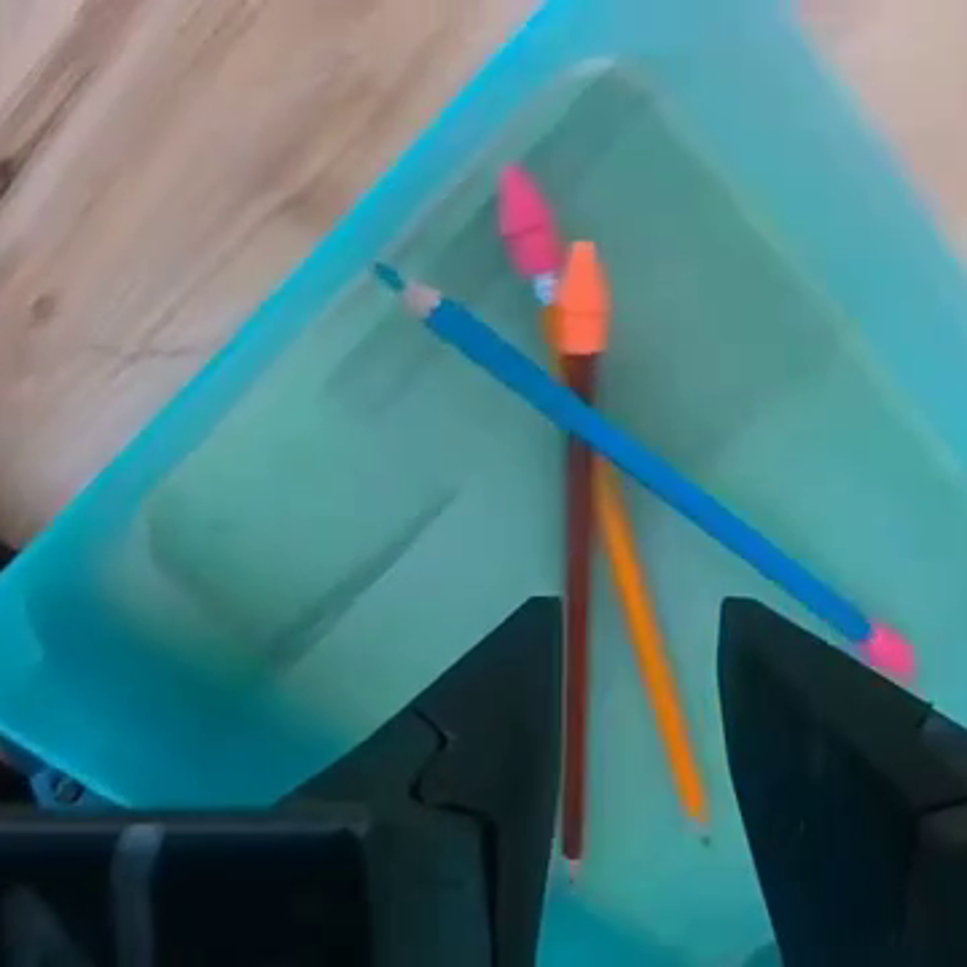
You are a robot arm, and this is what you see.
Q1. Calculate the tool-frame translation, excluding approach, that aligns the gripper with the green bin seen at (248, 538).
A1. 9.5 cm to the left and 3.2 cm down.

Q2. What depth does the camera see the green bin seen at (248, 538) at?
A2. Around 22.3 cm.

